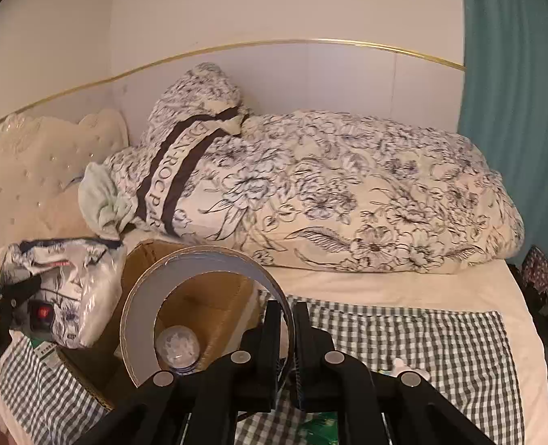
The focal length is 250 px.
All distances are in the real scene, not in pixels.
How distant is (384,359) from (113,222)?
78.3 cm

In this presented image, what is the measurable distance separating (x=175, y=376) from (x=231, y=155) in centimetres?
56.3

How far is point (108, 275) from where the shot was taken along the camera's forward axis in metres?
0.141

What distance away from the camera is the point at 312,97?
41.27 inches

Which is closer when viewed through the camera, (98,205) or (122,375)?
(122,375)

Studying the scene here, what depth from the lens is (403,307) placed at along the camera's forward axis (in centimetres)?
42.0

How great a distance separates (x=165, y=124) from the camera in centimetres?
67.1

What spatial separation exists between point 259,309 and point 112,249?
0.293 m

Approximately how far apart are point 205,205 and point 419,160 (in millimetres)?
580

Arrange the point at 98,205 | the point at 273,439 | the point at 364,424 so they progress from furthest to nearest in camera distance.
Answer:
1. the point at 98,205
2. the point at 273,439
3. the point at 364,424

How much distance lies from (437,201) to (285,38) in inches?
38.38

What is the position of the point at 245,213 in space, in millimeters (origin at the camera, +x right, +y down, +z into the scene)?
(-60, -19, 521)

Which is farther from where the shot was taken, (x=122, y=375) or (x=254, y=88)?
(x=254, y=88)

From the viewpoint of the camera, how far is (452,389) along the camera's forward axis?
26.1 cm

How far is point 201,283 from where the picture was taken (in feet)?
1.401

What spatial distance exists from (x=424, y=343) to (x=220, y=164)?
0.560 meters

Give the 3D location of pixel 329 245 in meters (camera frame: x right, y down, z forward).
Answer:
(0.113, 0.045, 0.499)

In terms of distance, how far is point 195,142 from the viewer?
0.583m

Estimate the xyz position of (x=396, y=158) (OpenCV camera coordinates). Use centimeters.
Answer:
(34.3, -18.9, 63.5)

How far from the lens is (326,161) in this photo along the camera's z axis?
59.9 centimetres

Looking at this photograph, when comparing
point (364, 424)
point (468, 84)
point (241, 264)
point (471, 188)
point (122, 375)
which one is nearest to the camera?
point (364, 424)

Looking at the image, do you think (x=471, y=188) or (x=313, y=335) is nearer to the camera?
(x=313, y=335)

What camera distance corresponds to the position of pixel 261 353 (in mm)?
78
